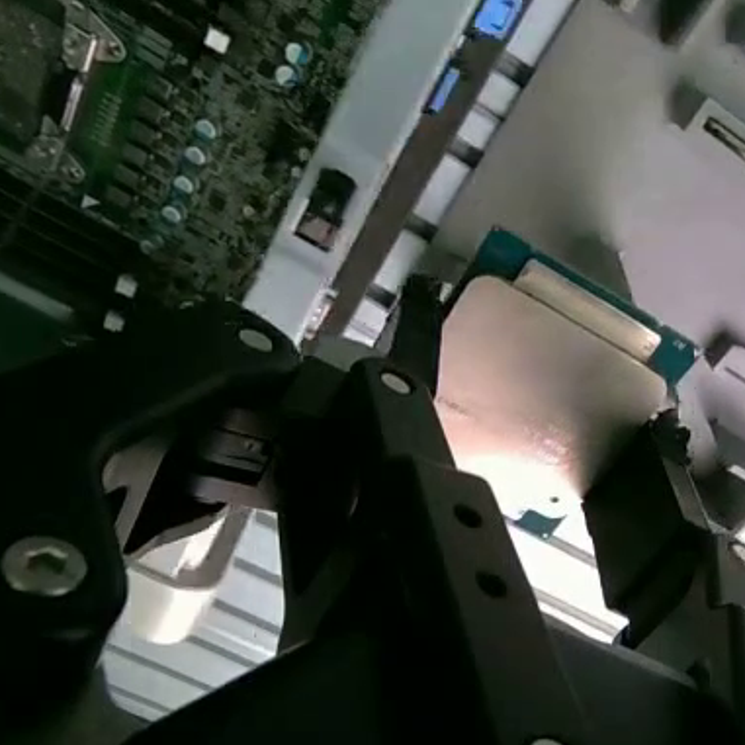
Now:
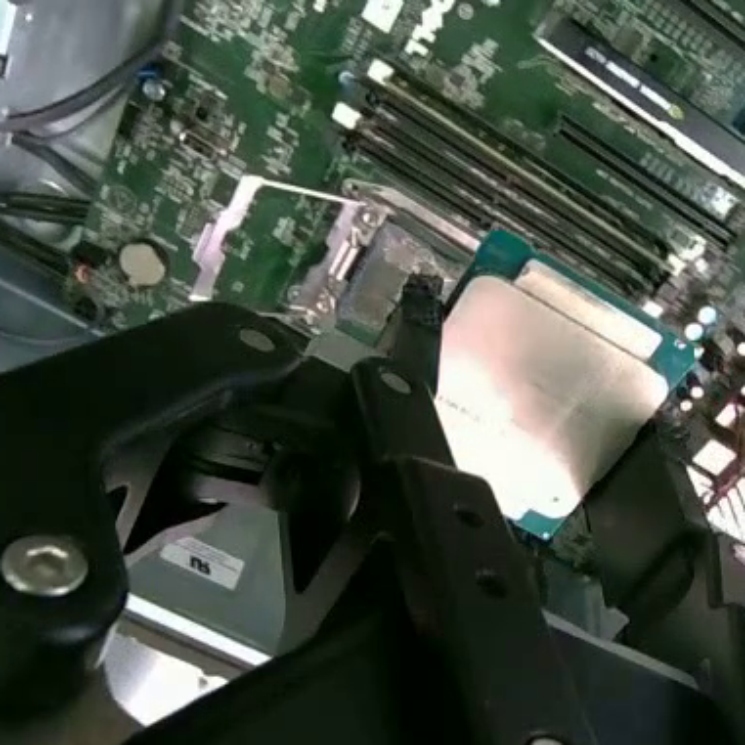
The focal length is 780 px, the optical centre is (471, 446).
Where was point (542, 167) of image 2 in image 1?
out of view
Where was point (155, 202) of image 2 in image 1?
out of view
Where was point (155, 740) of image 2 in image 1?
on the gripper
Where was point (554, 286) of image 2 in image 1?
moved
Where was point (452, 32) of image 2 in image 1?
out of view
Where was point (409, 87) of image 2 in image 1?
out of view
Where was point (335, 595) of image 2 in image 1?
on the gripper
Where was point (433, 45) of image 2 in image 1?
out of view
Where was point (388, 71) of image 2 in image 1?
out of view
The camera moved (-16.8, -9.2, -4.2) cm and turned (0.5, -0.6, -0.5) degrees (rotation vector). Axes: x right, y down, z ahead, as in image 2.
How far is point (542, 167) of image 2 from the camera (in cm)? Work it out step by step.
Same point in image 1: out of view, so can't triangulate
Estimated depth ≈ 32.0 cm
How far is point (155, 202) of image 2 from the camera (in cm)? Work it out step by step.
Same point in image 1: out of view, so can't triangulate
Estimated depth ≈ 33.8 cm
